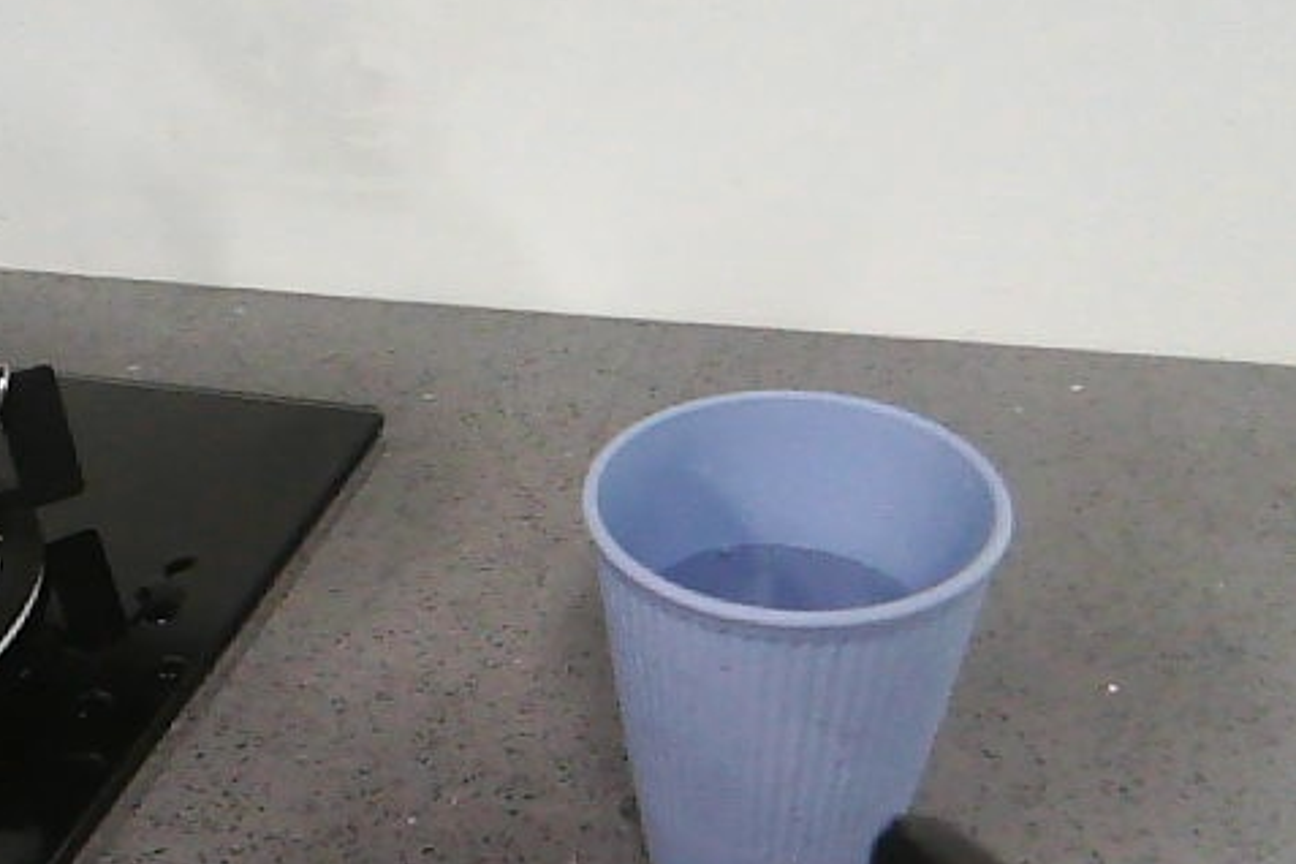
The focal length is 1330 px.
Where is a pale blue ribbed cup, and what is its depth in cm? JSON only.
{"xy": [781, 721], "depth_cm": 25.3}
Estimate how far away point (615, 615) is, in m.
0.27
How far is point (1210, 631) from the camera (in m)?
0.38
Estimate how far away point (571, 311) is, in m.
0.58
